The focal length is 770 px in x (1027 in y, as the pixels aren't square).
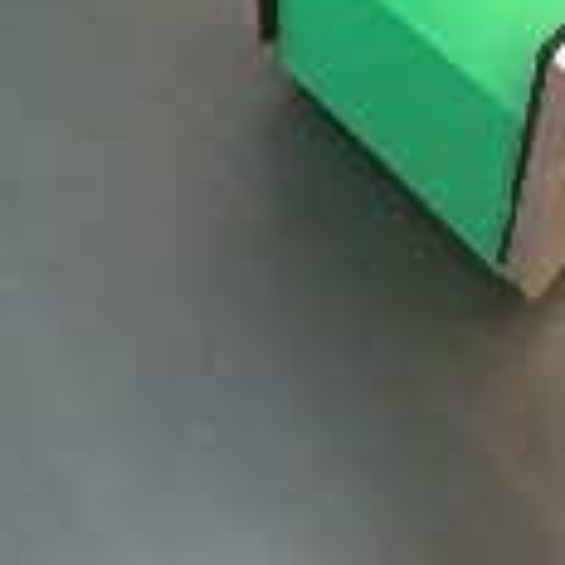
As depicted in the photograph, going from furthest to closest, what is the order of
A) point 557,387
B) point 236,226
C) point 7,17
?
point 7,17, point 236,226, point 557,387

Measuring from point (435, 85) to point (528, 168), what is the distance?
0.075 ft

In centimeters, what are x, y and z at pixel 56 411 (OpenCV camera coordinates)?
(-3.9, 1.7, 13.7)

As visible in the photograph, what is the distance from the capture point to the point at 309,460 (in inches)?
5.04

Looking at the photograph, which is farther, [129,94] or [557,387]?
[129,94]

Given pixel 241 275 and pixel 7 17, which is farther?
pixel 7 17

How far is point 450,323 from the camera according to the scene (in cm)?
13.7

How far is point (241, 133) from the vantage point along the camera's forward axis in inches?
6.45

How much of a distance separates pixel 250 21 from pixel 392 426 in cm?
8.1

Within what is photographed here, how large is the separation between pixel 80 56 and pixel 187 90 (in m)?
0.028

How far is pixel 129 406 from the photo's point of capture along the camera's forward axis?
136 millimetres

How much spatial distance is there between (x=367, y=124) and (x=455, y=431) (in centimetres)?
5.2

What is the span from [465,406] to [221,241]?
53mm

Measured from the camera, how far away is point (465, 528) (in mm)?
120

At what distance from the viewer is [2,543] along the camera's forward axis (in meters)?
0.127

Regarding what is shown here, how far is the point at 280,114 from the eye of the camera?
6.51 inches

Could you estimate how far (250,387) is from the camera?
136mm

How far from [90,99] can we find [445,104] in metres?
0.080

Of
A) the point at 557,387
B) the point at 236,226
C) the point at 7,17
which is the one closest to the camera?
the point at 557,387

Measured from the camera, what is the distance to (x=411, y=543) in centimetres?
12.0

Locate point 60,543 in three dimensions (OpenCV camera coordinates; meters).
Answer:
(-0.035, 0.031, 0.126)

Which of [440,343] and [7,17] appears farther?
[7,17]

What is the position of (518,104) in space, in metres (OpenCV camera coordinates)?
(0.040, -0.022, 0.124)
